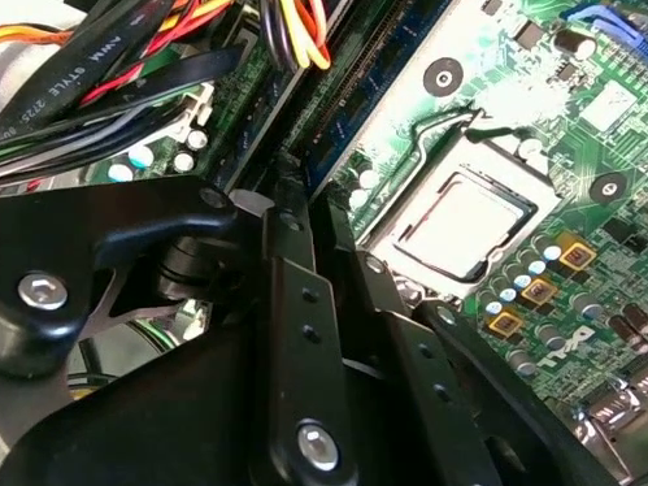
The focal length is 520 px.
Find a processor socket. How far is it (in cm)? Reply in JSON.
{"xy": [475, 200], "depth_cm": 17.2}
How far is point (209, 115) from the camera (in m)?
0.155
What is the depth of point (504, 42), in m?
0.149
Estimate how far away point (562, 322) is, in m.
0.208
